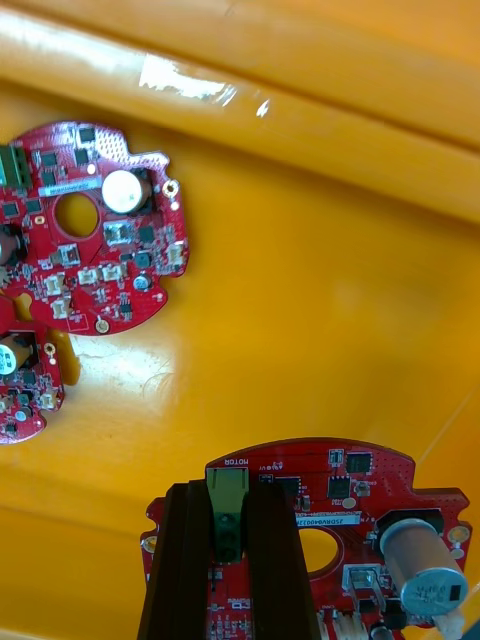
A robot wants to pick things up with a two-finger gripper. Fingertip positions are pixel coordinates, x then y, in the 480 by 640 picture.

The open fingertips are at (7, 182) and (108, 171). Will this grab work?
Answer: No

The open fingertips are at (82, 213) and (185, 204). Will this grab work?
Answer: Yes

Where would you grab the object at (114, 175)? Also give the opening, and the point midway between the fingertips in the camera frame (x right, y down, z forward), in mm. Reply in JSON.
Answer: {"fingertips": [[86, 197], [177, 190]], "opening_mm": 38, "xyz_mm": [-40, -48, 160]}

